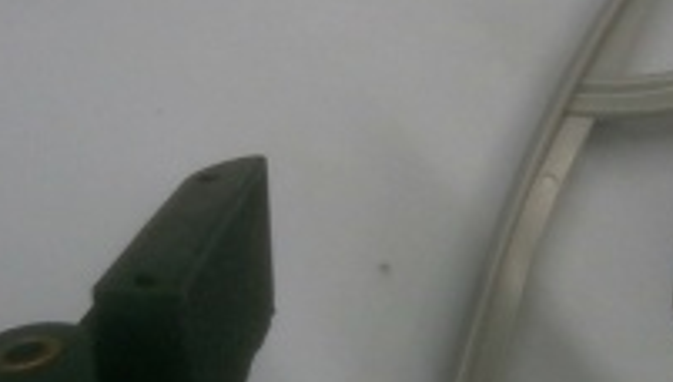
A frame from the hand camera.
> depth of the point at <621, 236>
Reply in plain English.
It's 0.144 m away.
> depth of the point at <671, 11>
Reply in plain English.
It's 0.160 m away.
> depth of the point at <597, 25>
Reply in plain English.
It's 0.156 m away.
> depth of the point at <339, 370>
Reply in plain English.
It's 0.142 m away.
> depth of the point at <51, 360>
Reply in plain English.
It's 0.067 m away.
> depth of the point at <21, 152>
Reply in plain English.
It's 0.165 m away.
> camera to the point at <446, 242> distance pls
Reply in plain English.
About 0.148 m from the camera.
